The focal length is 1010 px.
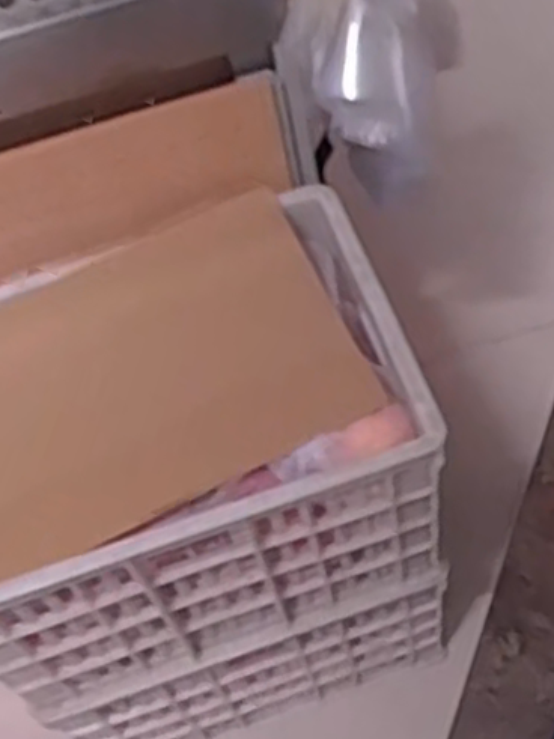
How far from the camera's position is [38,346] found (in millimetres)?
1044

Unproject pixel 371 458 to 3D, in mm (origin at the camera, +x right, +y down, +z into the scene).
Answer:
(86, 82, 917)

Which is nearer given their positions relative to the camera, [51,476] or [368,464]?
[368,464]

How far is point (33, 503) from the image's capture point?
100.2cm

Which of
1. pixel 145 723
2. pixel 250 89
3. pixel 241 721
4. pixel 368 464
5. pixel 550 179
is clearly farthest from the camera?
pixel 550 179

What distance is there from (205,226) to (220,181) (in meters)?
0.06

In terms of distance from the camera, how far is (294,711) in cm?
141.5

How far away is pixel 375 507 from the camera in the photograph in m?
1.00

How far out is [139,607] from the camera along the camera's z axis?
1.01 metres

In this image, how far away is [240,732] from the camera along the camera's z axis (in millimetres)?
1398

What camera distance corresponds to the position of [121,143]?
1.05 m

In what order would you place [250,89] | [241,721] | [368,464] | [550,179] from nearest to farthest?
[368,464], [250,89], [241,721], [550,179]

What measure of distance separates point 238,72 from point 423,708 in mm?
907

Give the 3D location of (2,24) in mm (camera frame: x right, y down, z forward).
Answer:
(-237, -297, 906)

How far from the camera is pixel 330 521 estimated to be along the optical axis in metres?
0.98

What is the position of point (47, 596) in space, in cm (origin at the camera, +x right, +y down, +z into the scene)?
(-21.2, 21.0, 92.8)

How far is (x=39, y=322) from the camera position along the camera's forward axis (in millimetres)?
1052

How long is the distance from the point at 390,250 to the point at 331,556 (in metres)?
0.80

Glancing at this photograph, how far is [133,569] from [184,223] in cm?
35.7

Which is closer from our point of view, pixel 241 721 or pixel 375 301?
pixel 375 301

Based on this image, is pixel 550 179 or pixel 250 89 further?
pixel 550 179

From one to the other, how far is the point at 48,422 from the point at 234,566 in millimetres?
237

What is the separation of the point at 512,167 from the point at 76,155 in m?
0.98
